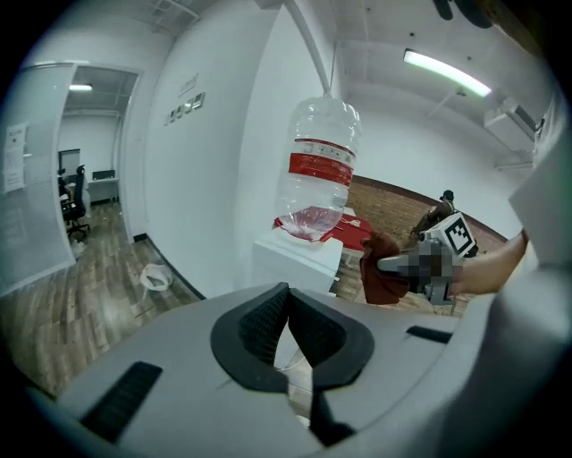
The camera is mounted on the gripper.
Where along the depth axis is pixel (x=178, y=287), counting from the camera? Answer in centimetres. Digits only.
98.2
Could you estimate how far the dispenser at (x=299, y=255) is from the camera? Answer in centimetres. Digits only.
39.6
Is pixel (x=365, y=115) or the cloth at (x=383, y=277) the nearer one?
cloth at (x=383, y=277)
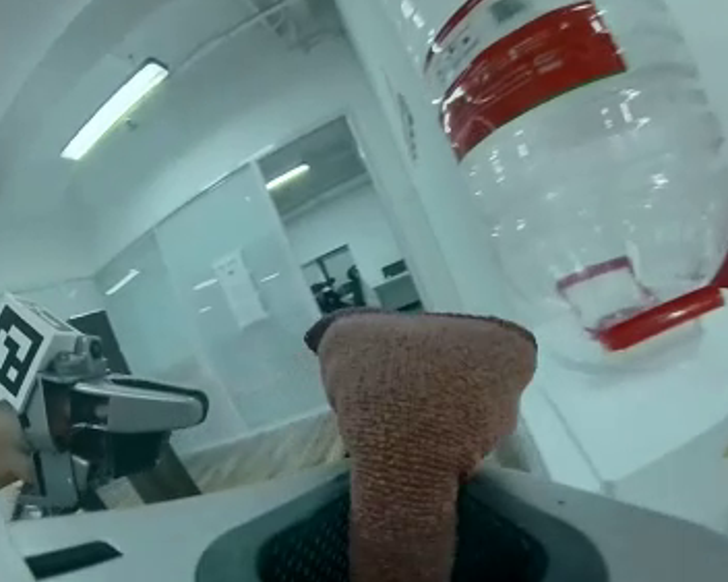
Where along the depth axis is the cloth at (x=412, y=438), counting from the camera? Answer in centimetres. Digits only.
7.7
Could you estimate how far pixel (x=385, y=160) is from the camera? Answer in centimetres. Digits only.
240.0
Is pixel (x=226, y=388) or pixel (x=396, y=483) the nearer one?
pixel (x=396, y=483)
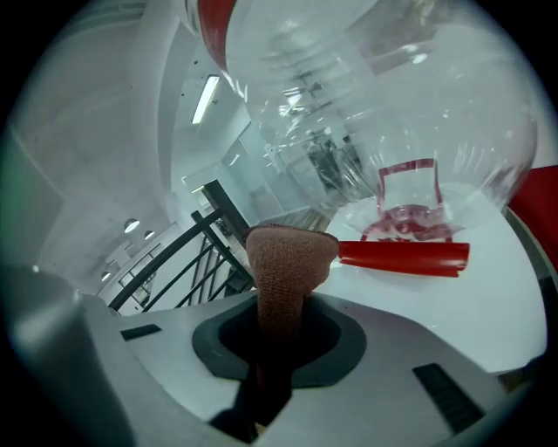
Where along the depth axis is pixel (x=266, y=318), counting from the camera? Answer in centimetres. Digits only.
7.6
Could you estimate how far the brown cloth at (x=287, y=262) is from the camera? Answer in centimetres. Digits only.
8.2
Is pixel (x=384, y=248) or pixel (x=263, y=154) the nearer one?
pixel (x=384, y=248)
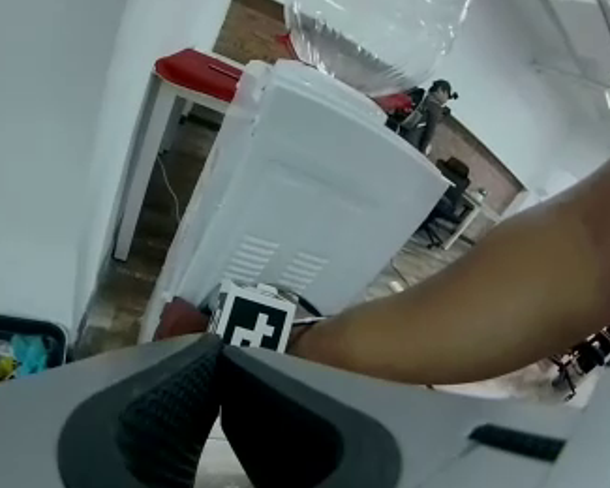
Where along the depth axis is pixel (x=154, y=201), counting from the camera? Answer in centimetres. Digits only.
126.4
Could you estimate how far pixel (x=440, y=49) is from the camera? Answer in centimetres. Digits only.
31.7
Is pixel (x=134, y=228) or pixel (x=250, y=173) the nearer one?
pixel (x=250, y=173)
